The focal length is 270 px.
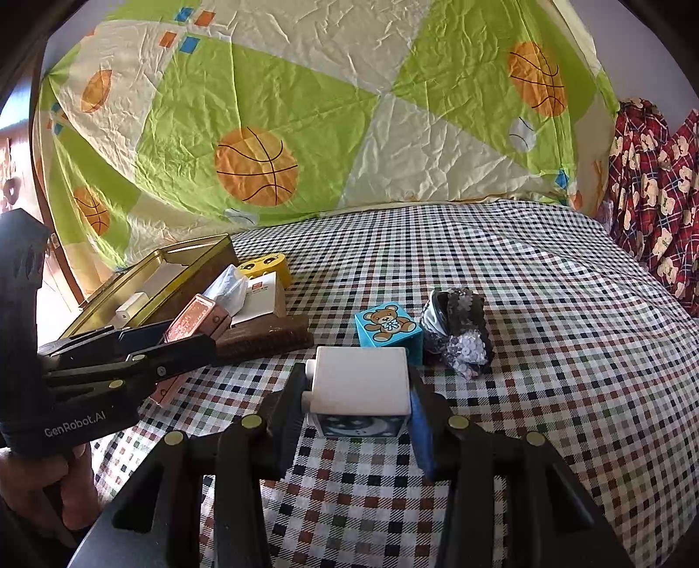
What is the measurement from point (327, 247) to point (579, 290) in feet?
1.053

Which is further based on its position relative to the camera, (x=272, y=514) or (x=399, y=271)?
(x=399, y=271)

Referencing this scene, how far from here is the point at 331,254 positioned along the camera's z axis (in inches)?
13.72

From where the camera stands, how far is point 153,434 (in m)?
0.143

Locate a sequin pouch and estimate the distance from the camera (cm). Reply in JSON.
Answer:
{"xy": [459, 332], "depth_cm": 15.3}

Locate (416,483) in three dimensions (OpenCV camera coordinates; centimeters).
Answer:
(3.2, 9.0, 10.7)

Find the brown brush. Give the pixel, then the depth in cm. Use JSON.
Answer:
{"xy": [264, 339], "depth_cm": 19.4}

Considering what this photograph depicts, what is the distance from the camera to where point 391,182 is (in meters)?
0.427

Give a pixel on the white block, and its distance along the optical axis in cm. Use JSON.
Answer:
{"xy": [361, 380], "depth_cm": 10.1}

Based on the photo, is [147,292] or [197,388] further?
[147,292]

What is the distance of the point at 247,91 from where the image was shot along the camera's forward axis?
1.070ft

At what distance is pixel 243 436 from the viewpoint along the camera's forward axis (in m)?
0.068

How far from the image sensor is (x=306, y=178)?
421 mm

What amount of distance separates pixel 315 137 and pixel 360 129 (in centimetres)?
7.5

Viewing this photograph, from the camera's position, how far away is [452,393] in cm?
15.0

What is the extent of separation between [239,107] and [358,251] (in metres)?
0.336

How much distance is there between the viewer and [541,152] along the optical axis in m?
0.349

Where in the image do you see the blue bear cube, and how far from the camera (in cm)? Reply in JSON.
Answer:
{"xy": [387, 328], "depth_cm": 16.4}

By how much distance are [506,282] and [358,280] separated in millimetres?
152

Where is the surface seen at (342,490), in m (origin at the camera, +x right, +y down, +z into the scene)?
(-0.005, 0.096, 0.111)

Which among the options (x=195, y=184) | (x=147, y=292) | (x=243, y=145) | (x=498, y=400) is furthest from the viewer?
(x=195, y=184)
